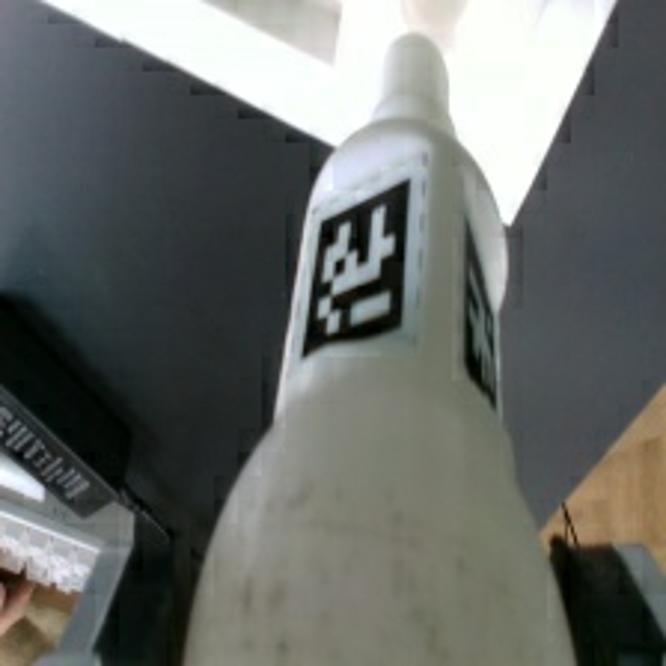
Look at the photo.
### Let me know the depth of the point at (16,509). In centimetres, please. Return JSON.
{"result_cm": 39.1}

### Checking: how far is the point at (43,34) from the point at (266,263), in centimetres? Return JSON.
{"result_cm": 12.6}

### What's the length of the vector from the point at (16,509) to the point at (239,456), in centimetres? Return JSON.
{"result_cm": 19.0}

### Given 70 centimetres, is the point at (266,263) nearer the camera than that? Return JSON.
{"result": true}

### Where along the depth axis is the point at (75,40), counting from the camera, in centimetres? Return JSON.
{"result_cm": 22.4}

